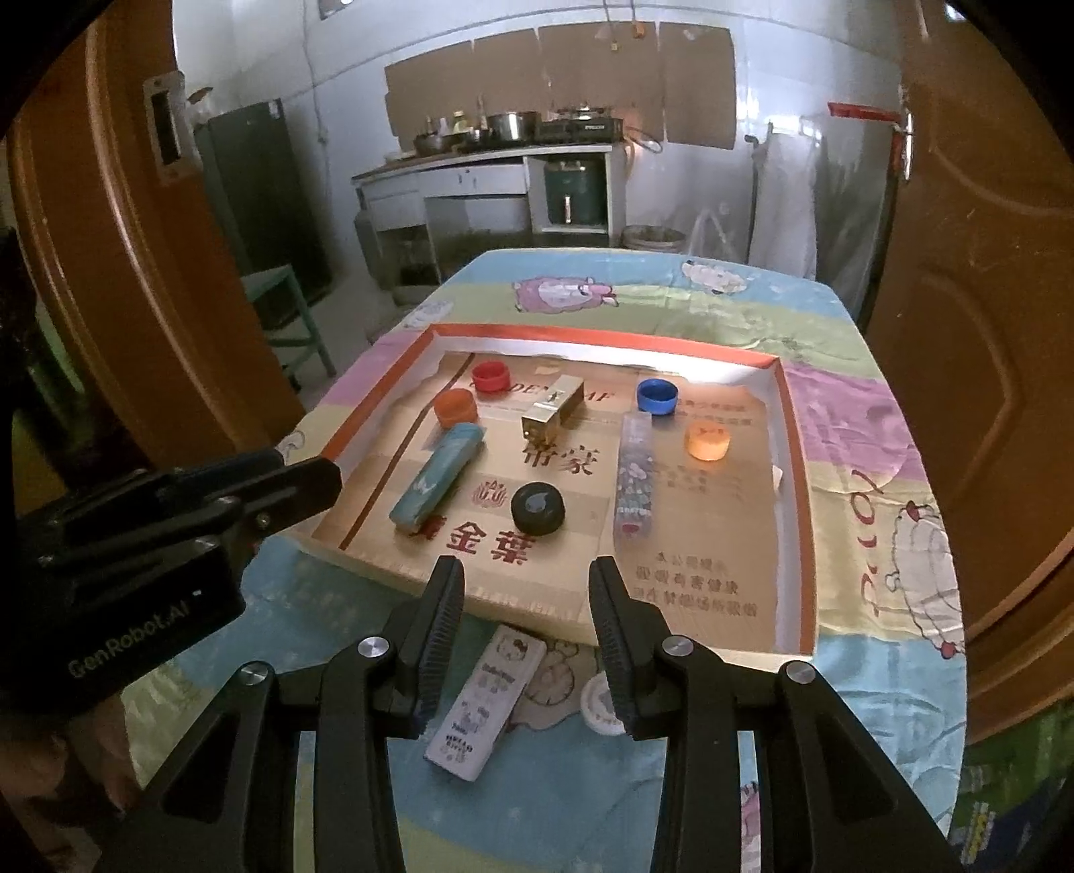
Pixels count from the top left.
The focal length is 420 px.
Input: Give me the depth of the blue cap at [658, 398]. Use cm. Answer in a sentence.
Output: Looking through the camera, the blue cap at [658, 398] is about 28.7 cm away.
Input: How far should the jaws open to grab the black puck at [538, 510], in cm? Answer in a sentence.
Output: The width of the black puck at [538, 510] is 2.9 cm.
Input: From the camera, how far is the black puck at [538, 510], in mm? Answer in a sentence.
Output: In this image, the depth of the black puck at [538, 510] is roughly 225 mm.
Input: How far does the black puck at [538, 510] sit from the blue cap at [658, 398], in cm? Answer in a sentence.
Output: distance from the blue cap at [658, 398] to the black puck at [538, 510] is roughly 12.9 cm
